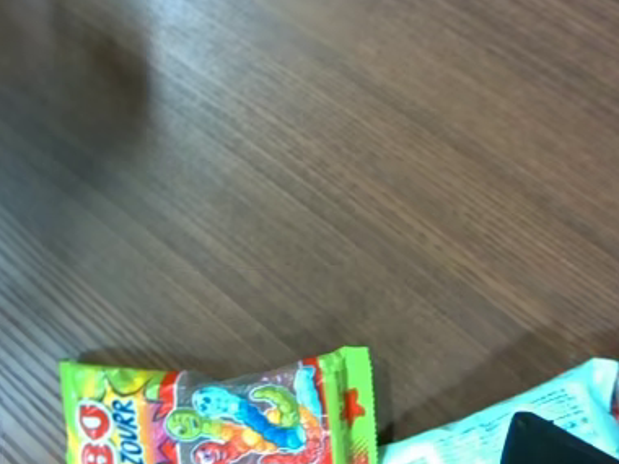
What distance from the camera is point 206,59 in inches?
11.62

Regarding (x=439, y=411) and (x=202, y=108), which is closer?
(x=439, y=411)

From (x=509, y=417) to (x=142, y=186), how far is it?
220mm

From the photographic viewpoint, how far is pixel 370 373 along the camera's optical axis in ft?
0.87

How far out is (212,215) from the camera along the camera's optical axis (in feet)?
0.95

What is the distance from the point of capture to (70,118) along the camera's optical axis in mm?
302

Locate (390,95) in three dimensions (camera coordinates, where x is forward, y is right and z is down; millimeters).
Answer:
(284, 41, -71)

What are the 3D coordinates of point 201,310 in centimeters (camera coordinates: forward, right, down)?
(28.7, -6.0, 4.3)

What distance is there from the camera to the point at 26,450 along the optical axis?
0.963 ft

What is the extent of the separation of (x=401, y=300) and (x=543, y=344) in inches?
2.75

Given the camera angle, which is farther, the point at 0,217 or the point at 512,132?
the point at 0,217

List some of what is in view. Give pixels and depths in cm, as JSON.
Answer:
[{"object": "white packet", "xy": [466, 459], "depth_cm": 24.7}]

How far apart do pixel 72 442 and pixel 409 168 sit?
0.23 metres

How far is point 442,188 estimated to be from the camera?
278mm

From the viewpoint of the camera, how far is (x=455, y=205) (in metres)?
0.28

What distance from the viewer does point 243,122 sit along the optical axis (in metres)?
0.29

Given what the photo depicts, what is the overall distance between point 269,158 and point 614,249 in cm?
17.5
